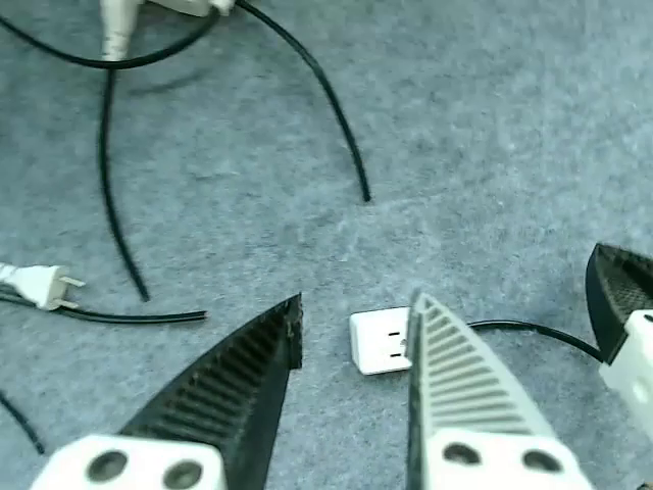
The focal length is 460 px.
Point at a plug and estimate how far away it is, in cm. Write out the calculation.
Pixel: (378, 332)
Endpoints: (378, 310), (383, 372)
Size in pixels = √((383 − 378)² + (372 − 310)²) = 62 px
True size ≈ 3.3 cm
Distance = focal length × true size ÷ size in pixels = 460 × 3.3 ÷ 62 = 24.5 cm
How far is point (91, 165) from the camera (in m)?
0.248
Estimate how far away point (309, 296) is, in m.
0.261
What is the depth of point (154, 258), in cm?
25.5
